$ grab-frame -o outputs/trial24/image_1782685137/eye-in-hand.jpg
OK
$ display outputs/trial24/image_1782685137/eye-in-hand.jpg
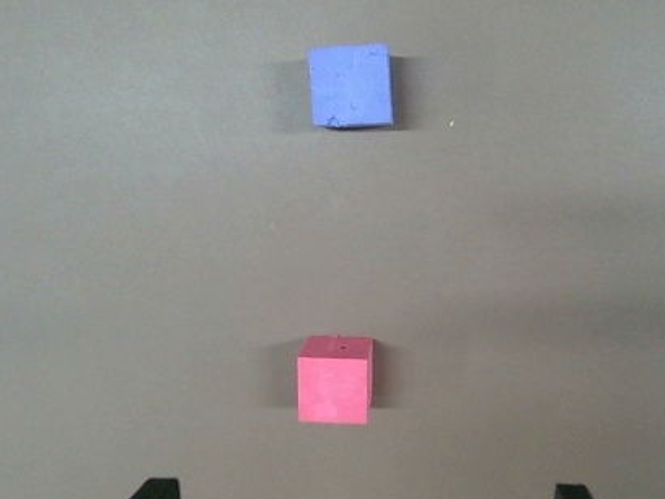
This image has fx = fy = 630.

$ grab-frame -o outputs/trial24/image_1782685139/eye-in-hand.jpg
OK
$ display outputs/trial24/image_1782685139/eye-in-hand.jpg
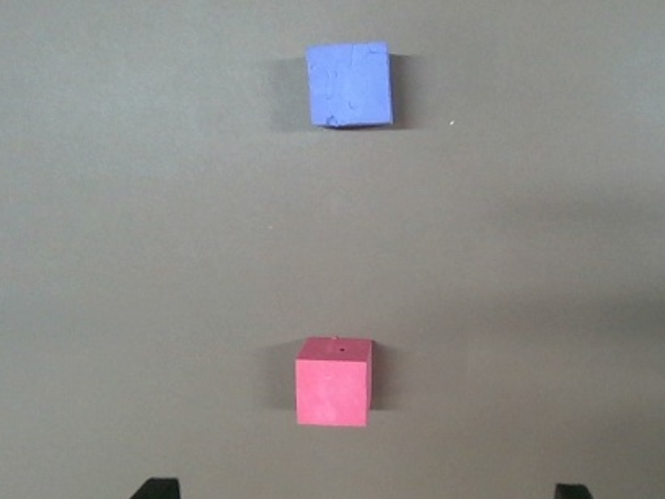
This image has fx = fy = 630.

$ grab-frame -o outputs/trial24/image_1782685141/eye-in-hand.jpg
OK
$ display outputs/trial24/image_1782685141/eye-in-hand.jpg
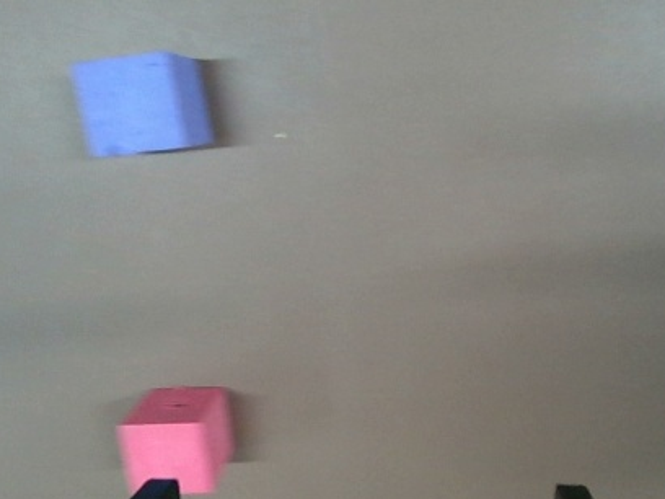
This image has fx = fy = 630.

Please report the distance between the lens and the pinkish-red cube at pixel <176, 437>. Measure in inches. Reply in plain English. Looking through the camera, the pinkish-red cube at pixel <176, 437> is about 18.5 inches away.
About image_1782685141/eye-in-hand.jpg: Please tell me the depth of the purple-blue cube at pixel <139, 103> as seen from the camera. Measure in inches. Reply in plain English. The z-distance from the camera to the purple-blue cube at pixel <139, 103> is 16.4 inches.
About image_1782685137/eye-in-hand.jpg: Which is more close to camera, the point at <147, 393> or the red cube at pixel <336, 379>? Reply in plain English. From the camera's viewpoint, the closer of the point at <147, 393> and the red cube at pixel <336, 379> is the red cube at pixel <336, 379>.
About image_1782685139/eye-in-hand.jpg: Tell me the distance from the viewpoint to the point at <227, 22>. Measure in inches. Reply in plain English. Looking through the camera, the point at <227, 22> is about 21.6 inches away.
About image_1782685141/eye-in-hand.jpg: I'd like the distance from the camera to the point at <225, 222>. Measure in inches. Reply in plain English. The point at <225, 222> appears at a camera distance of 19.3 inches.
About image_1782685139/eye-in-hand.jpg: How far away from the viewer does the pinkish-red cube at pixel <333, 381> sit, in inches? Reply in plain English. The pinkish-red cube at pixel <333, 381> has a depth from the camera of 20.9 inches.
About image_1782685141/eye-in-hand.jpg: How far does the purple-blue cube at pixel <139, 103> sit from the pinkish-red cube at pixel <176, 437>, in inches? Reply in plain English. The pinkish-red cube at pixel <176, 437> and the purple-blue cube at pixel <139, 103> are 9.2 inches apart.
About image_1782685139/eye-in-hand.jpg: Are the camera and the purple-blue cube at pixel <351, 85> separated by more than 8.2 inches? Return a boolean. true
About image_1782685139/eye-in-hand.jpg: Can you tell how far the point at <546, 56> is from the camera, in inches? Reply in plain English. From where the picture was taken, the point at <546, 56> is about 20.5 inches away.
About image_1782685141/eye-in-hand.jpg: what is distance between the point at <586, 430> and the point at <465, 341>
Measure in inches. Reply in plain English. The point at <586, 430> and the point at <465, 341> are 5.1 inches apart.
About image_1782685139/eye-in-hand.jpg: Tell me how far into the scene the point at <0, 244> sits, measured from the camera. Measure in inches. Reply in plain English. The scene depth at the point at <0, 244> is 24.1 inches.
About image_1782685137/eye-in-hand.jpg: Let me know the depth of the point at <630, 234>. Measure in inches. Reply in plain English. The point at <630, 234> sits 21.3 inches from the camera.
